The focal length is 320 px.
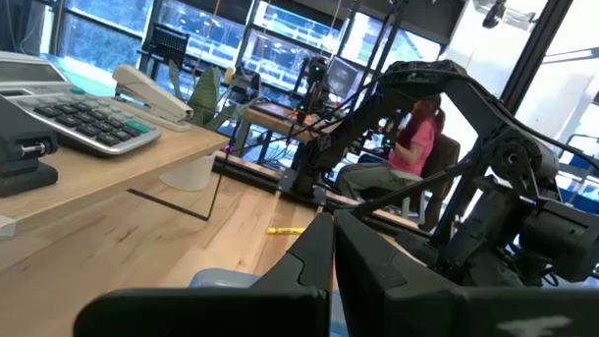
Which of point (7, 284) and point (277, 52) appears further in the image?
point (277, 52)

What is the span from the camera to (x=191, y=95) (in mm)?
555

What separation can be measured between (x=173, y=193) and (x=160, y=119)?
198 mm

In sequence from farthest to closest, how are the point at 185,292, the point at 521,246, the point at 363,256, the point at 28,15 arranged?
the point at 28,15, the point at 521,246, the point at 363,256, the point at 185,292

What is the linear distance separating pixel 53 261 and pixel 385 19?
3.920m

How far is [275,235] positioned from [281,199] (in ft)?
0.581

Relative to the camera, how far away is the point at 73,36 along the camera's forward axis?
3.606 meters

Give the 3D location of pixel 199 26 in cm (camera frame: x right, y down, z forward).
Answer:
(-111.7, -159.6, 356.5)

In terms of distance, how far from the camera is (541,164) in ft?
1.201

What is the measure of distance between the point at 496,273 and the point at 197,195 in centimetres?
50.5

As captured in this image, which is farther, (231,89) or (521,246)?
(231,89)

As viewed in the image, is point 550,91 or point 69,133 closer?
point 69,133

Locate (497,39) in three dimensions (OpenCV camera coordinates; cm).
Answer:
(226.1, -147.0, 358.6)

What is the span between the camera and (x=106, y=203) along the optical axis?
0.484 m

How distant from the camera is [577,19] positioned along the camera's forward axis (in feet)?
10.843

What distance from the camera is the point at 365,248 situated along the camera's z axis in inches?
2.99

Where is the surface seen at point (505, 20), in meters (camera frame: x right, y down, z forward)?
(2.323, -1.675, 3.541)

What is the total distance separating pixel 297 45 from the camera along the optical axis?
3.607 meters

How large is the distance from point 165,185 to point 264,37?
335.8cm

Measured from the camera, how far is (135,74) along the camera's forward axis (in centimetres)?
43.6

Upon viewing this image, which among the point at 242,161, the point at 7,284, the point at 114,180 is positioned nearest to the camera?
the point at 114,180

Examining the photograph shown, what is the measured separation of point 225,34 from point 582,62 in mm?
3881

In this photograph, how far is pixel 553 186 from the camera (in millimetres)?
381
